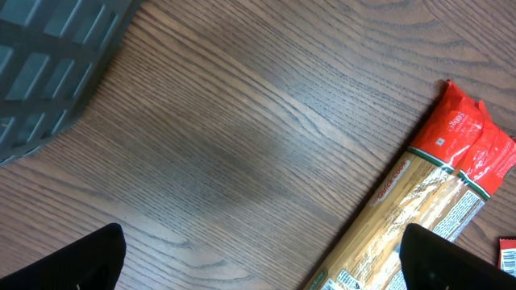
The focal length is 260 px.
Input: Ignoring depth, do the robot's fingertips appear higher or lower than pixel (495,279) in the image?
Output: higher
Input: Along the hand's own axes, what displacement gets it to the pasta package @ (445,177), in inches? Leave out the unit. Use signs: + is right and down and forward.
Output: [6.2, 1.9, 4.5]
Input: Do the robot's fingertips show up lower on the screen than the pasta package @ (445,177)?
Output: yes
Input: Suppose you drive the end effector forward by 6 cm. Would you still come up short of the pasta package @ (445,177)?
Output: yes
